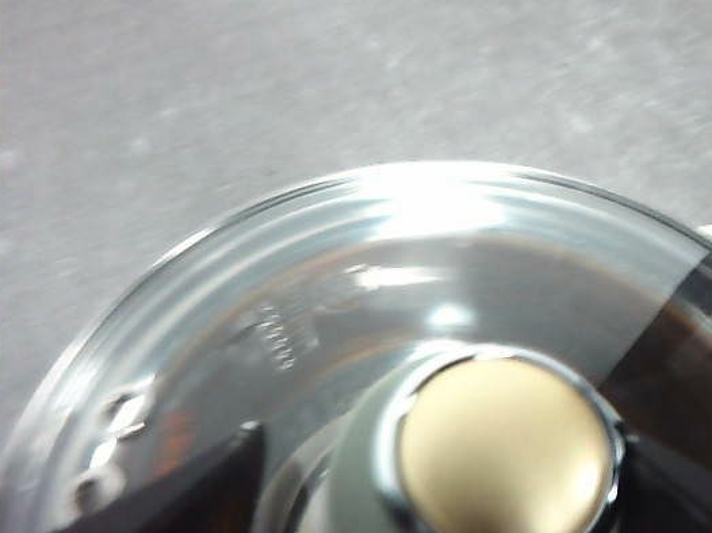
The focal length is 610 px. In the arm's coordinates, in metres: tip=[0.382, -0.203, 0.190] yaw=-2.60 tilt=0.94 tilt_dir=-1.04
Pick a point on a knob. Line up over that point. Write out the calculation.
Knob: pixel (505, 460)
Spot straight below the gripper: (433, 441)
Offset right in the picture: about 0.013 m
Offset up in the picture: about -0.011 m
Picture right, in the arm's axes = (cos(yaw), sin(yaw)) = (cos(-2.60), sin(-2.60)) = (-0.857, -0.516)
Picture up, in the arm's axes = (-sin(yaw), cos(yaw)) = (0.516, -0.857)
Move = offset right * picture right + offset up * picture up = 0.013 * (-0.857, -0.516) + (-0.011) * (0.516, -0.857) = (-0.017, 0.003) m
Goal = tip + move = (0.382, -0.203) + (-0.017, 0.003) = (0.365, -0.200) m
Length of the move = sqrt((-0.017)^2 + 0.003^2) = 0.017 m
Lined up to begin with (within 0.02 m)? 0.017 < 0.02, so yes
